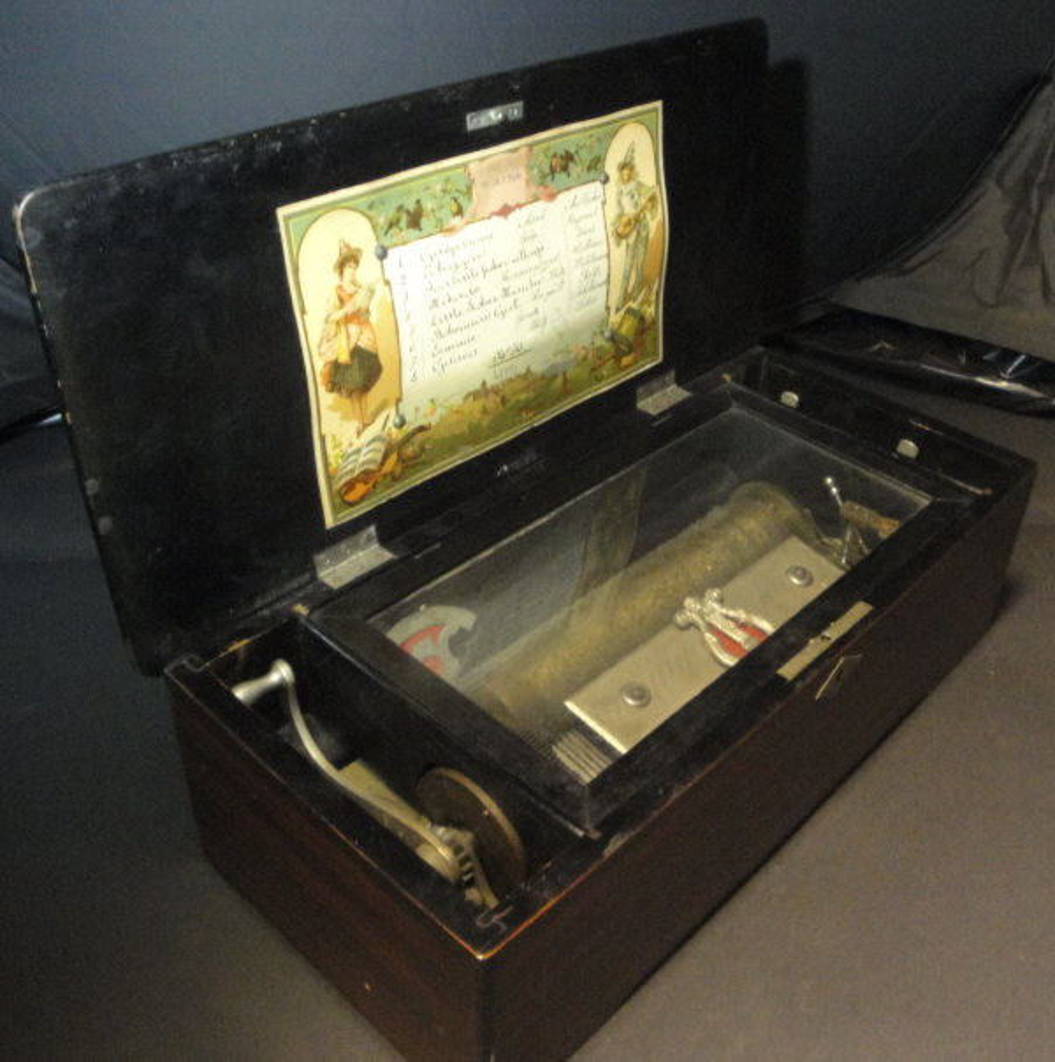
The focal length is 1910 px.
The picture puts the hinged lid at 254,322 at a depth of 86.2 cm.
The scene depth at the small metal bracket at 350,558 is 95.6 cm.
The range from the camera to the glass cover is 102.3 cm.
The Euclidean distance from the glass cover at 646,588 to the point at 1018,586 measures 27.7 cm.
